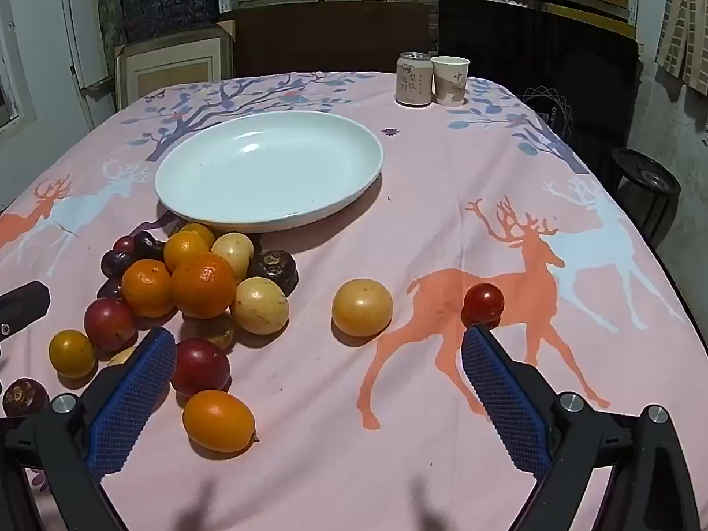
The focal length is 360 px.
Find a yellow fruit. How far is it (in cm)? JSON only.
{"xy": [218, 419], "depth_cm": 16.4}
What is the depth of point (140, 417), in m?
0.076
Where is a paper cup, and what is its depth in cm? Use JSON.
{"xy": [451, 70], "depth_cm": 54.3}
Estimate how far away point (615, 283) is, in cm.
23.6
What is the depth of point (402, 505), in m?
0.141
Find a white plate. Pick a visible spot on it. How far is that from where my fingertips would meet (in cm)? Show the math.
Where the fingertips would meet: pixel (324, 326), depth ≈ 12.9 cm
White plate: pixel (282, 169), depth ≈ 41.5 cm
Ahead = object depth - fingertip depth = 41.5 - 12.9 = 28.6 cm
Right of the fingertips ≈ -4.7 cm
Down from the fingertips ≈ -10.6 cm
Total distance = √(ahead² + right² + down²) = √(28.6² + (-4.7)² + (-10.6)²) = 30.9 cm
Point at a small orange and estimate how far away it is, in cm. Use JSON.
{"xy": [204, 281], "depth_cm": 21.0}
